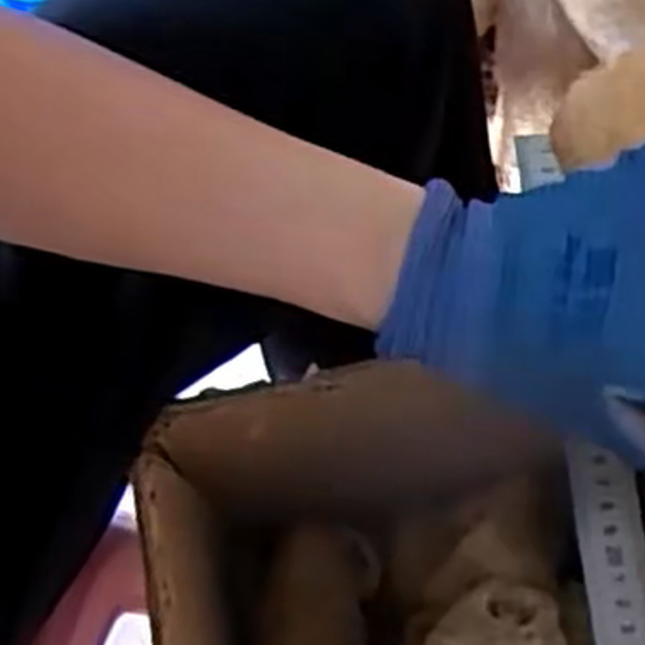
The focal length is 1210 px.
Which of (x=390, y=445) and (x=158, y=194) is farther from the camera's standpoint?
(x=390, y=445)

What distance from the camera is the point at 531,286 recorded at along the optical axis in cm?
38.9

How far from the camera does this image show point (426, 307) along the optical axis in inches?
16.23

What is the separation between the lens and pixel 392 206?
1.377 ft

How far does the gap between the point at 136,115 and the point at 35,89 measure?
34 millimetres

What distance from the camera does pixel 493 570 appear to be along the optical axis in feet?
2.25

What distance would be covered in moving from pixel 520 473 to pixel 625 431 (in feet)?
1.17

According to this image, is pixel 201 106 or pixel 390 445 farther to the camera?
pixel 390 445

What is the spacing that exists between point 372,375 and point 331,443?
0.249ft

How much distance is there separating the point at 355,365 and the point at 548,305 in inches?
7.14

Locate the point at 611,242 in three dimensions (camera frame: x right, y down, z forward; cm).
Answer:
(9.2, -2.6, 38.2)

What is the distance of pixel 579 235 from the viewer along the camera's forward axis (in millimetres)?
388

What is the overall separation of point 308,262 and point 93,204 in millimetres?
77

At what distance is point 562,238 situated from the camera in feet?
1.28

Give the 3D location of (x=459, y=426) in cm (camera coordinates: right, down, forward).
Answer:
(7.2, 5.4, 64.3)

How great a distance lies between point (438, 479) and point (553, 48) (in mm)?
291

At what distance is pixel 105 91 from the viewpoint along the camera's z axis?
1.348ft

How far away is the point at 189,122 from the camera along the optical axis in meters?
0.42

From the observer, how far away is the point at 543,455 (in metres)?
0.75

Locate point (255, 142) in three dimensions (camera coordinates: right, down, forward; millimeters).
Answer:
(-23, -63, 419)
